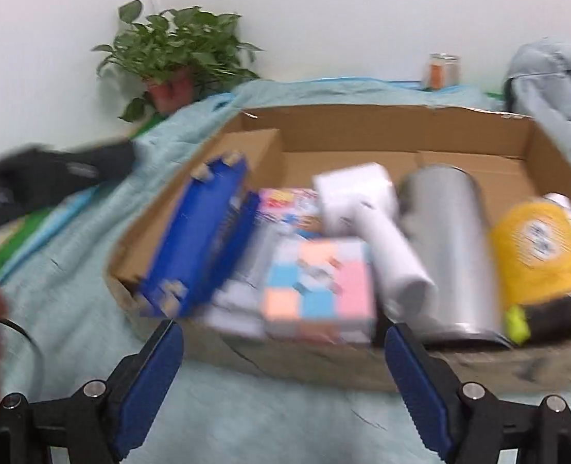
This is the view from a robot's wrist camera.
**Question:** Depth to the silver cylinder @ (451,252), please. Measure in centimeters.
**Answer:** The distance between the lens and the silver cylinder @ (451,252) is 17.4 centimeters.

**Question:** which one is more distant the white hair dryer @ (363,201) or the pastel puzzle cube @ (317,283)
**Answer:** Of the white hair dryer @ (363,201) and the pastel puzzle cube @ (317,283), the more distant from the viewpoint is the white hair dryer.

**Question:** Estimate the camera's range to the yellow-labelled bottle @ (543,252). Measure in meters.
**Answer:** The camera is separated from the yellow-labelled bottle @ (543,252) by 0.158 meters.

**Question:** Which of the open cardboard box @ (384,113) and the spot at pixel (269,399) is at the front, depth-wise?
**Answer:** In the depth comparison of the open cardboard box @ (384,113) and the spot at pixel (269,399), the closer one is the spot at pixel (269,399).

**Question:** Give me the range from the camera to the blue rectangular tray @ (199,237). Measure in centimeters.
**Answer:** Relative to the camera, the blue rectangular tray @ (199,237) sits at a depth of 23.1 centimeters.

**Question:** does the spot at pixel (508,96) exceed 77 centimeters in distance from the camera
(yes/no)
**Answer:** no

